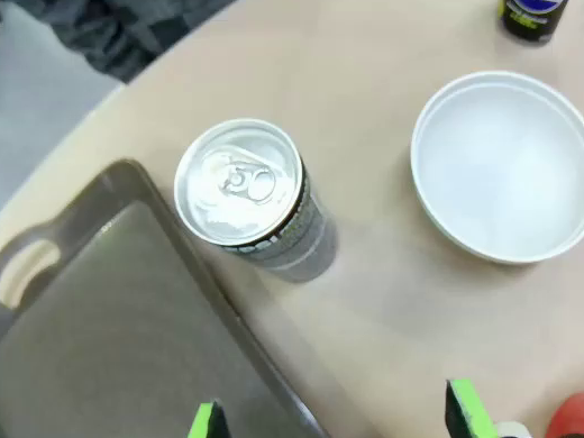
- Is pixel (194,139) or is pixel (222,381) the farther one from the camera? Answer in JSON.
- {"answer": "pixel (194,139)"}
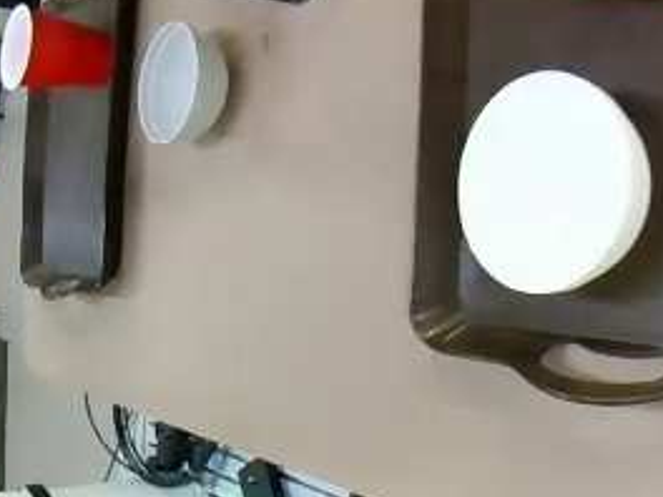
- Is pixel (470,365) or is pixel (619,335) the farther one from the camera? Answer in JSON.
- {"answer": "pixel (470,365)"}
